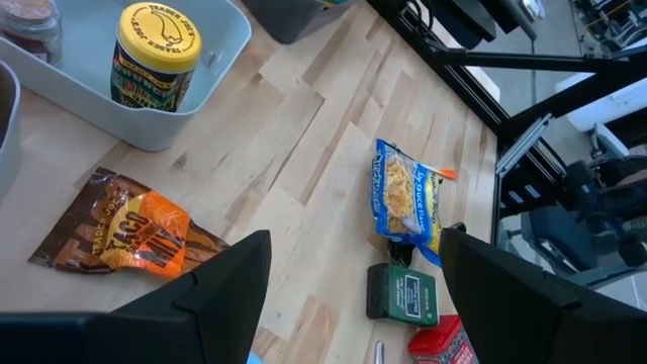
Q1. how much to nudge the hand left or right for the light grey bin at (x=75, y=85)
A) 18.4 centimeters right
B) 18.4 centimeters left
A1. B

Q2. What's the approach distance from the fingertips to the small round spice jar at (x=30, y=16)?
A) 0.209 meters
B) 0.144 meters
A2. B

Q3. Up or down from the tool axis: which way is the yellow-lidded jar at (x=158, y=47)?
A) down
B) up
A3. B

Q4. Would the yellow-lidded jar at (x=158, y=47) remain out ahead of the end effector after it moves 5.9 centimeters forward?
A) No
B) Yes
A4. B

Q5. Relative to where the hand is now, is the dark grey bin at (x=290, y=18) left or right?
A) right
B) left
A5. B

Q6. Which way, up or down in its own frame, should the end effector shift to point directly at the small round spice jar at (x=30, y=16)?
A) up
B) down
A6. A

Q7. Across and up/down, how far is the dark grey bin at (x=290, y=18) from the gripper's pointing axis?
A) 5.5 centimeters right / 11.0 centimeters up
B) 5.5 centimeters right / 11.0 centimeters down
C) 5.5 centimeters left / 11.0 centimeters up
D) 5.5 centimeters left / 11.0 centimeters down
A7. C

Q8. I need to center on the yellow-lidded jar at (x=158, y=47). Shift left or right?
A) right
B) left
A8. B

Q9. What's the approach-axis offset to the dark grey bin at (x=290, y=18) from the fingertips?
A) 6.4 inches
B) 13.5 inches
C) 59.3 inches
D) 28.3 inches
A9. B

